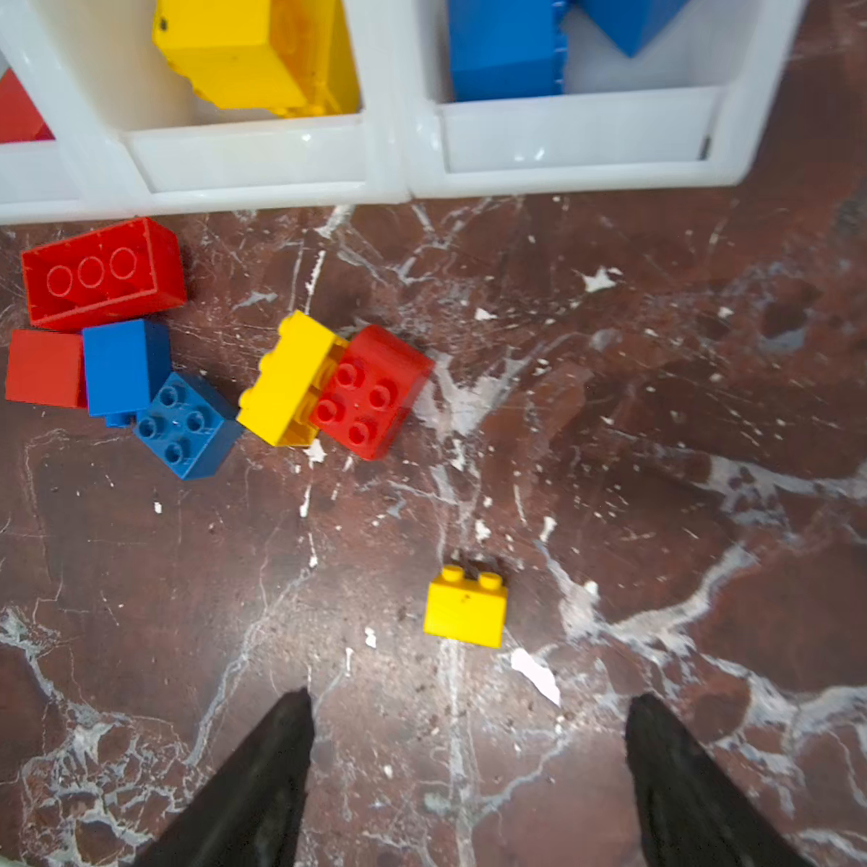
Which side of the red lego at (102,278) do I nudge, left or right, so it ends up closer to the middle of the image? left
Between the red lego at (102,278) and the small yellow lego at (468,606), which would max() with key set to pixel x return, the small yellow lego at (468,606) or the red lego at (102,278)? the small yellow lego
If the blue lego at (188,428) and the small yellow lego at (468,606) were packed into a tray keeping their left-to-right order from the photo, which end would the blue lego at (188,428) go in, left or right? left
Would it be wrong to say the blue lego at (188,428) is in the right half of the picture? yes
